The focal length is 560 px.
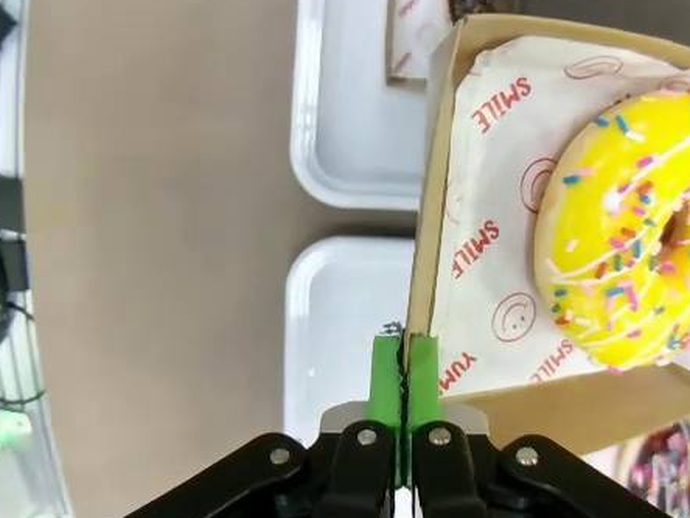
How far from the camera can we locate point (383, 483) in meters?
0.092

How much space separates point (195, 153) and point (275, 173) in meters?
0.069

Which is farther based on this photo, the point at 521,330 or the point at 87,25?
the point at 87,25

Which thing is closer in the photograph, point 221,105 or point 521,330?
point 521,330

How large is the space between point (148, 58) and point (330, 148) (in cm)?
17.0

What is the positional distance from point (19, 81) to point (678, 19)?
2.110 feet

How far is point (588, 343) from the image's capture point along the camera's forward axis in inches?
6.18

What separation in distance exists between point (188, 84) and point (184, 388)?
0.872 ft

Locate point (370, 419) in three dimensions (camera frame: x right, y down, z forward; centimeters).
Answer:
(0.5, 3.4, 11.7)

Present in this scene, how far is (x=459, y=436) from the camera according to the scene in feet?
0.340

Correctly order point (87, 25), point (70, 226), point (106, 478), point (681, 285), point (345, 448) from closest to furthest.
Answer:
point (345, 448) → point (681, 285) → point (87, 25) → point (70, 226) → point (106, 478)

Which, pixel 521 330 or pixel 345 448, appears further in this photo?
pixel 521 330

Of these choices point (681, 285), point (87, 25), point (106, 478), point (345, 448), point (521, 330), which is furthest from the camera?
point (106, 478)

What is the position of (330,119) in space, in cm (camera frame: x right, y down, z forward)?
(-1.2, -10.9, 42.9)

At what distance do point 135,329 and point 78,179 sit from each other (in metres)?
0.140

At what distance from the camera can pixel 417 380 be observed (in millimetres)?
126

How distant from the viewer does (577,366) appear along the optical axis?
0.629ft

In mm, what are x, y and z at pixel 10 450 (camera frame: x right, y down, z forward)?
(-464, 265, 650)

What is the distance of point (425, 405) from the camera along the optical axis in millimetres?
118

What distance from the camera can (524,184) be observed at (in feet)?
0.514

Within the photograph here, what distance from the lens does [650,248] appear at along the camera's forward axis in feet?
0.480

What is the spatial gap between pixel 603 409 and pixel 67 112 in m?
0.449

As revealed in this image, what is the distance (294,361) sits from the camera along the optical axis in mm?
461
